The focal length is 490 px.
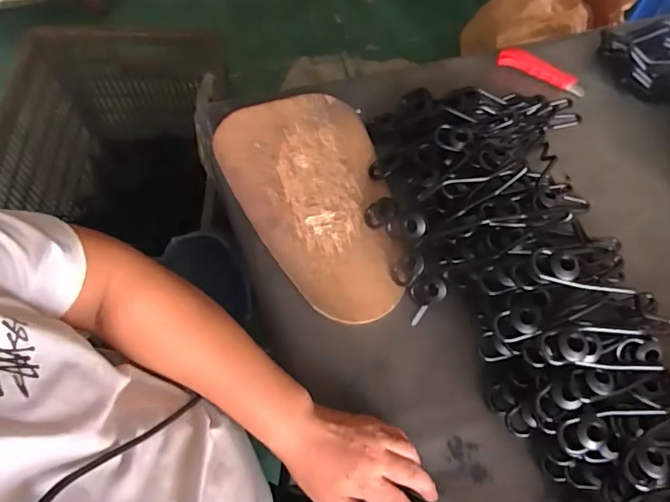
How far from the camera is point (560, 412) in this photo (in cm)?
47.9

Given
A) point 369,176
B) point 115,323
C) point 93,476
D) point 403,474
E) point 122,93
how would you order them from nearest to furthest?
point 93,476
point 115,323
point 403,474
point 369,176
point 122,93

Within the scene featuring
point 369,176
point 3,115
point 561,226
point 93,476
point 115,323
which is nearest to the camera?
point 93,476

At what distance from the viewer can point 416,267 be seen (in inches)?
23.22

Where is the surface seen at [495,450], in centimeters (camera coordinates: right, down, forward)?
(17.9, 22.2, 53.6)

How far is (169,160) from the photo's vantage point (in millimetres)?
1537

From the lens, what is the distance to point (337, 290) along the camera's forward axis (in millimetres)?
602

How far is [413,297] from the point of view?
1.989ft

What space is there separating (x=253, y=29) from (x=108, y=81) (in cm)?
76.4

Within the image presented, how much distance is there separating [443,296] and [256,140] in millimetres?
336

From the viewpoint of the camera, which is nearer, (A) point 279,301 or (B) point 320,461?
(B) point 320,461

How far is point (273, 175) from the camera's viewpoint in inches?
26.55

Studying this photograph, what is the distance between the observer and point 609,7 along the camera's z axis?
1.344 meters

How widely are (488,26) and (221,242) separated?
45.88 inches

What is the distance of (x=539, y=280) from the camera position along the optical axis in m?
0.500

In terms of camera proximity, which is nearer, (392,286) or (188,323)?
(188,323)

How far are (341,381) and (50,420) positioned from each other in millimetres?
340

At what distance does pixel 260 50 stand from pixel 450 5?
776 mm

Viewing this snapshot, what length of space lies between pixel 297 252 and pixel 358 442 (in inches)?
9.72

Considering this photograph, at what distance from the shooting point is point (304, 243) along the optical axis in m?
0.630

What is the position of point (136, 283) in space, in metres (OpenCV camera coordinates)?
(-0.170, 0.028, 0.433)

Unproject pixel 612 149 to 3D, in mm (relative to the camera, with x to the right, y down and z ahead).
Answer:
(424, -155, 728)

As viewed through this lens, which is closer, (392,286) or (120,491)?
(120,491)
